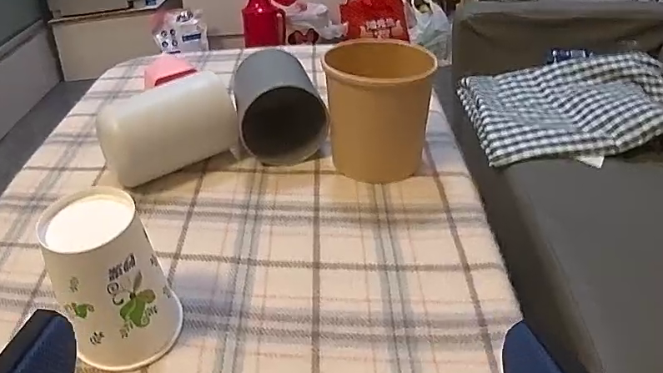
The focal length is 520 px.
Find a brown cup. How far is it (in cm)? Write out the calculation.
Location: (364, 95)
Endpoints: (328, 103), (427, 119)
Size in the image = sqrt((427 - 328)**2 + (119 - 103)**2) = 100 px
Actual size ~ 7.3 cm
Depth = focal length * actual size / size in the image = 520 * 7.3 / 100 = 38.0 cm
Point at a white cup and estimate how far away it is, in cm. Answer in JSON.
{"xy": [104, 272], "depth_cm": 22.8}
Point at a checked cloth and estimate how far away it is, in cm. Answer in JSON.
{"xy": [614, 103], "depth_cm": 78.5}
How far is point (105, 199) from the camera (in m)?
0.258
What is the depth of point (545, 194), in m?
0.683
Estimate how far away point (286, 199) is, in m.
0.380
